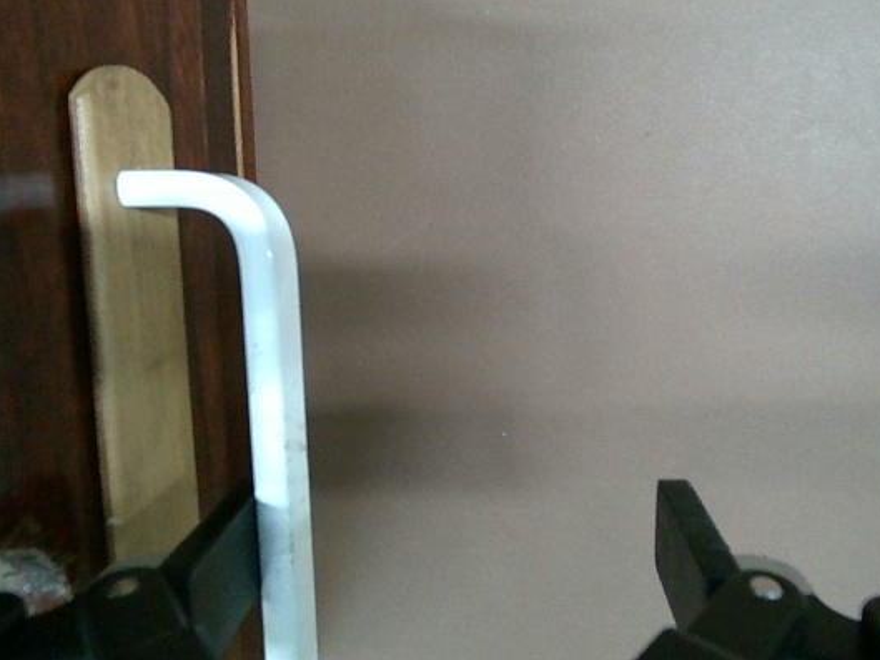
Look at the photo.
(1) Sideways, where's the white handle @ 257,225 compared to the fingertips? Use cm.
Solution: left 3.9 cm
